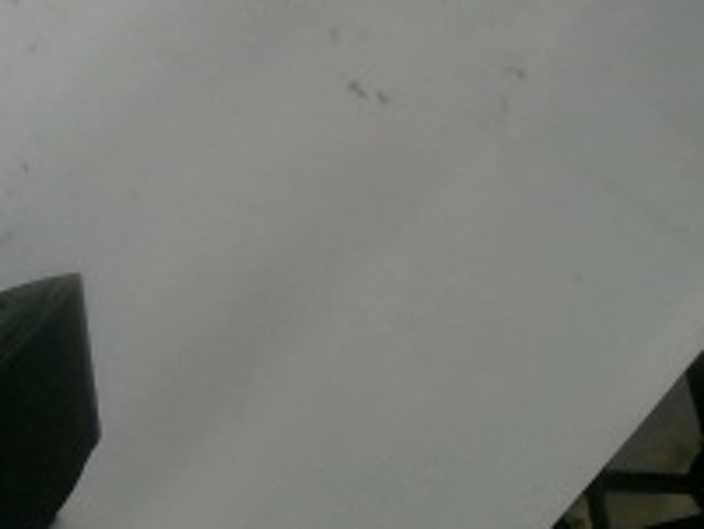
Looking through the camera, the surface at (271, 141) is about 28.0 centimetres away.
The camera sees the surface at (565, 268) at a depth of 28.6 centimetres.
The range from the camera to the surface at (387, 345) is 28.2 centimetres.
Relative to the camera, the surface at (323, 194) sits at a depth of 28.1 centimetres.
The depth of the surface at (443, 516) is 28.4 centimetres.
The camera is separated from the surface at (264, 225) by 27.9 centimetres.
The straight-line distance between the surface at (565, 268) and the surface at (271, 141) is 11.9 centimetres.
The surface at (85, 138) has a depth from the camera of 27.5 centimetres.
